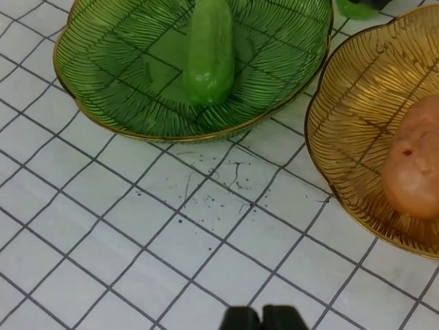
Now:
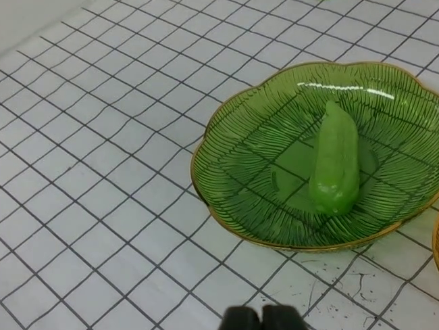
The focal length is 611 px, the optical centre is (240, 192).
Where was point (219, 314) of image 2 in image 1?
[95, 213]
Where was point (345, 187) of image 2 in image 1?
[219, 75]
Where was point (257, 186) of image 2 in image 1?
[130, 77]
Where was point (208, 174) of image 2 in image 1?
[75, 66]
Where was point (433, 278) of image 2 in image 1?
[305, 163]
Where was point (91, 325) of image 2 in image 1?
out of view
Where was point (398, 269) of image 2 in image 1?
[273, 156]
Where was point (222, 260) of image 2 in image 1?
[94, 156]
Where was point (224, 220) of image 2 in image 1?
[94, 113]
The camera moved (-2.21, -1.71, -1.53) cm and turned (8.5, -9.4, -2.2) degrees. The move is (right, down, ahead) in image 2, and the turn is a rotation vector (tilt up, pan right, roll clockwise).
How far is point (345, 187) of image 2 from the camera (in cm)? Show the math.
Same point in image 1: (219, 75)
Lens distortion: small
With the camera's turn undone = (219, 75) rotated by (-8.5, 9.4, 2.2) degrees = (322, 168)
Shift in x = 322 - 345 = -23 px
Pixels from centre = 322 - 240 = 82 px
Depth = (focal length * move right - pixels from centre * move ahead) / shift = (611 * (-2.21) - 82 * (-1.53)) / (-23) = (-1350.31 - (-125.46)) / (-23) = -1224.85 / (-23) = 53.3 cm
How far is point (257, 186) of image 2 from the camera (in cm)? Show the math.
Same point in image 1: (130, 77)
Lens distortion: small
With the camera's turn undone = (130, 77) rotated by (-8.5, 9.4, 2.2) degrees = (235, 168)
Shift in x = 235 - 257 = -22 px
Pixels from centre = 235 - 240 = -5 px
Depth = (focal length * move right - pixels from centre * move ahead) / shift = (611 * (-2.21) - (-5) * (-1.53)) / (-22) = (-1350.31 - 7.65) / (-22) = -1357.96 / (-22) = 61.7 cm
